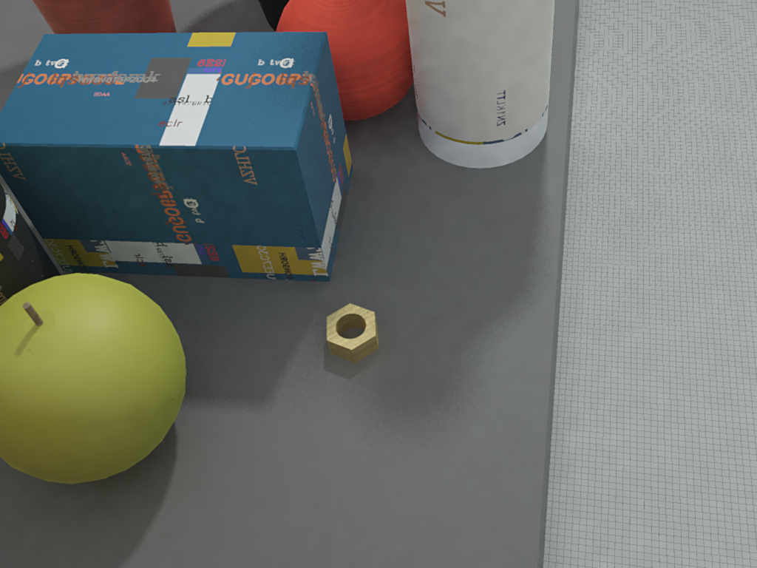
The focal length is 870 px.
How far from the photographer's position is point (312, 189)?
1.099ft

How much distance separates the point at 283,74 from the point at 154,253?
97mm

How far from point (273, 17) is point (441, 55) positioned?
0.146 metres

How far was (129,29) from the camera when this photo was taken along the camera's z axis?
43.5 cm

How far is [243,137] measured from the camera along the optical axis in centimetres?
31.5

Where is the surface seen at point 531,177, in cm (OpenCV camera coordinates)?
(6.9, -4.8, 39.5)

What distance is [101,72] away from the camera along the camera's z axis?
13.68 inches

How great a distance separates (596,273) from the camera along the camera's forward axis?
1221 mm

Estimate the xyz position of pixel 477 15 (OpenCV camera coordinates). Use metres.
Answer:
(0.038, -0.103, 0.336)

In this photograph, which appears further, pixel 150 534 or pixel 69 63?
pixel 69 63

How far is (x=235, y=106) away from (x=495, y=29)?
0.347 ft

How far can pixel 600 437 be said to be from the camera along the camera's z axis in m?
1.072

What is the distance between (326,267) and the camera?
364 mm

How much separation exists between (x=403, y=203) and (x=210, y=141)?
108 millimetres

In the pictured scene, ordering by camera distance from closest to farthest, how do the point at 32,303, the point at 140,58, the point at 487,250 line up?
the point at 32,303 → the point at 140,58 → the point at 487,250

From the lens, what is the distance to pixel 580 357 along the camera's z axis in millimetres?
1143

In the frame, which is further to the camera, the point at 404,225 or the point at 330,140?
the point at 404,225

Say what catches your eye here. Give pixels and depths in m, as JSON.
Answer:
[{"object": "box", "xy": [181, 153], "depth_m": 0.319}]
